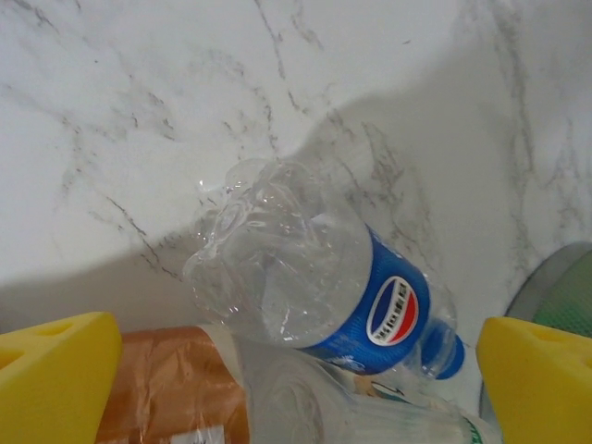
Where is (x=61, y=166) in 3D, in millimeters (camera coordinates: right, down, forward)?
(-85, -20, 130)

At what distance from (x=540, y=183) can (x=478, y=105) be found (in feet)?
0.283

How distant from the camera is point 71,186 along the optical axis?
132mm

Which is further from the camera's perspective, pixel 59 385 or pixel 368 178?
pixel 368 178

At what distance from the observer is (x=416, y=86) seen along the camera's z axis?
19.7 cm

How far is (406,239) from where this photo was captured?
0.682 feet

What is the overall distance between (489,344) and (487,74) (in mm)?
191

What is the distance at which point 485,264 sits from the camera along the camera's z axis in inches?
9.51

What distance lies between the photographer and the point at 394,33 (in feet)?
0.612

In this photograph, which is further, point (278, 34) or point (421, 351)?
point (421, 351)

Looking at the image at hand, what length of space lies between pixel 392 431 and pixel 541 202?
0.671 ft

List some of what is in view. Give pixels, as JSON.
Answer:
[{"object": "crushed clear bottle", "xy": [277, 287]}]

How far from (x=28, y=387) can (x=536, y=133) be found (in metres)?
0.299

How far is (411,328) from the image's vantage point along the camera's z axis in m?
0.138

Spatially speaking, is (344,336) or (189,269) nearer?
(344,336)

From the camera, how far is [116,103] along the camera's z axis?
0.444 ft

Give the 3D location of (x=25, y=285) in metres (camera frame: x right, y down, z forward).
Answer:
(-0.098, 0.023, 0.130)

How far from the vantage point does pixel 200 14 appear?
0.144 metres
